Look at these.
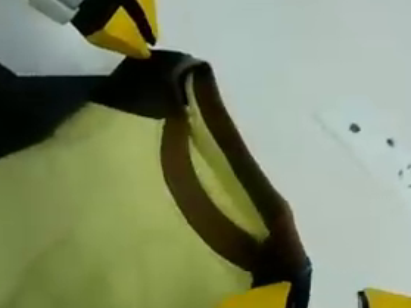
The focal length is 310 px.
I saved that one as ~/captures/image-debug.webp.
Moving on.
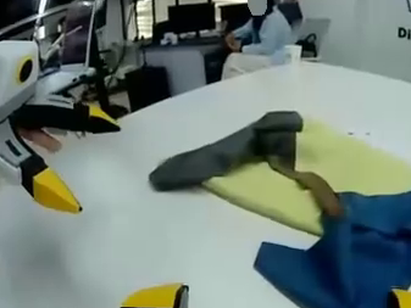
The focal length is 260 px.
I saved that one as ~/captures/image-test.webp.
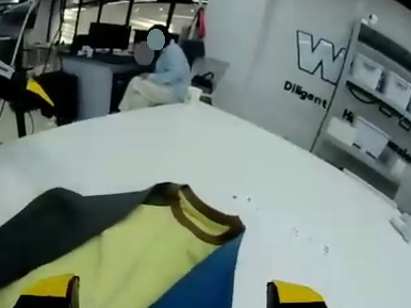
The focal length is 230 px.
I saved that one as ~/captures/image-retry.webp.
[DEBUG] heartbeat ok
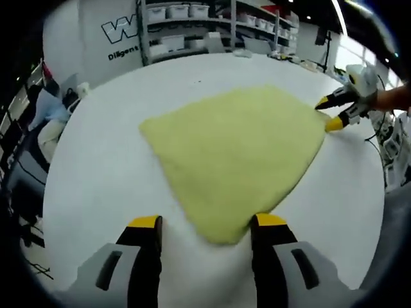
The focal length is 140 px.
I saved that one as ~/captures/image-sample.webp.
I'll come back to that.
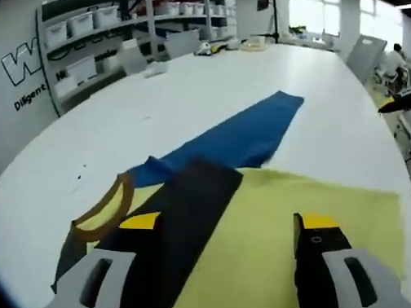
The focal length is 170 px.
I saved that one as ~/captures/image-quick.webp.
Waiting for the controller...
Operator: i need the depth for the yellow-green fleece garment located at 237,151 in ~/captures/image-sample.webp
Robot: The depth is 6.8 in.
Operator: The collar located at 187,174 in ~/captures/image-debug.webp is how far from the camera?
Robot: Approximately 7.3 in.
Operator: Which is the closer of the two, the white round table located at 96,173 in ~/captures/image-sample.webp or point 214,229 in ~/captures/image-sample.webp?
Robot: point 214,229 in ~/captures/image-sample.webp
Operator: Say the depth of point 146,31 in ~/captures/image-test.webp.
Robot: It's about 221.4 in away.
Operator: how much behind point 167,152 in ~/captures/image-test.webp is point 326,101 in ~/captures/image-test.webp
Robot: Roughly 4.9 in.
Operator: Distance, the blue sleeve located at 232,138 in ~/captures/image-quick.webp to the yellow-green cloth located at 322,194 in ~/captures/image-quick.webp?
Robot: Around 7.0 in, point to point.
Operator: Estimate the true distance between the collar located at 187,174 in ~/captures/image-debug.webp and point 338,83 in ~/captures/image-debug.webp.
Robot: roughly 6.8 in
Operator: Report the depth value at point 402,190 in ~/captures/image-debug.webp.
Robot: It's roughly 7.7 in from the lens.
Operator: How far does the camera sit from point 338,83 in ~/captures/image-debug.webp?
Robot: Depth: 10.5 in.
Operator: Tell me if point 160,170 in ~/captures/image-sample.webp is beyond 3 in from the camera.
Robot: Yes
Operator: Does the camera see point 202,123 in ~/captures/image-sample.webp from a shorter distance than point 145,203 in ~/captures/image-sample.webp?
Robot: No
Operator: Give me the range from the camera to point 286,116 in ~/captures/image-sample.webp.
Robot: Somewhere near 9.2 in.
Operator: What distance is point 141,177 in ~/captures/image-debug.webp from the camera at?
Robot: Close to 7.3 in.
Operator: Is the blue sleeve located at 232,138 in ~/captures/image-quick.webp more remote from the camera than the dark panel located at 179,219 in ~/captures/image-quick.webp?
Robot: Yes
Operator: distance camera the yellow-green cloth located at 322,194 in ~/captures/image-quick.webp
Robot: Roughly 7.5 in from the viewpoint.
